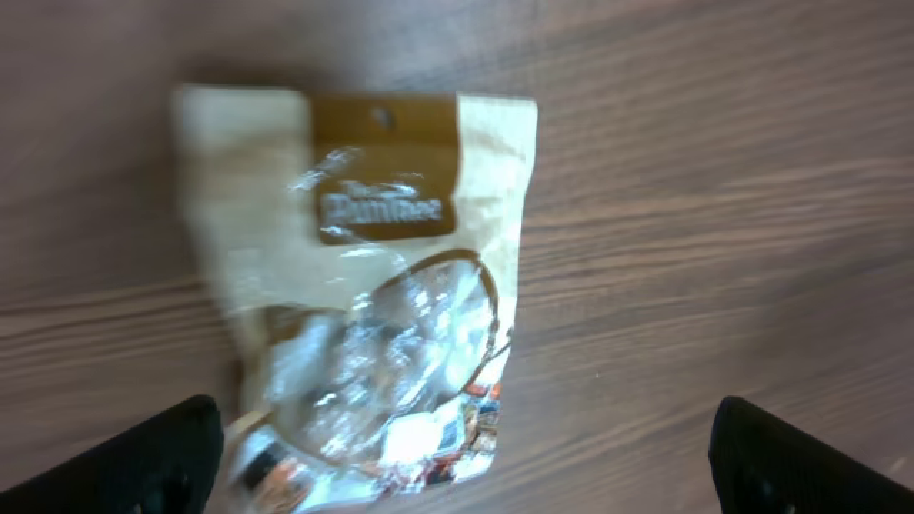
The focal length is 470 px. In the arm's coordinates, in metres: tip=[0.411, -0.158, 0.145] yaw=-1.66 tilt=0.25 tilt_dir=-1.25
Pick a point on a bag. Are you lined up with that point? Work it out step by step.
Bag: pixel (353, 192)
Going straight down, the gripper lands at: (394, 237)
Gap right in the picture ≈ -0.017 m
Gap up in the picture ≈ 0.022 m
Picture right, in the arm's axes = (cos(yaw), sin(yaw)) = (cos(-1.66), sin(-1.66)) = (-0.089, -0.996)
Picture up, in the arm's axes = (-sin(yaw), cos(yaw)) = (0.996, -0.089)
Move = gap right * picture right + gap up * picture up = -0.017 * (-0.089, -0.996) + 0.022 * (0.996, -0.089) = (0.023, 0.015) m
Target = tip + move = (0.411, -0.158) + (0.023, 0.015) = (0.434, -0.143) m
Distance to move = sqrt(0.023^2 + 0.015^2) = 0.027 m
Lined up (within 0.02 m)? 0.027 >= 0.02, so no
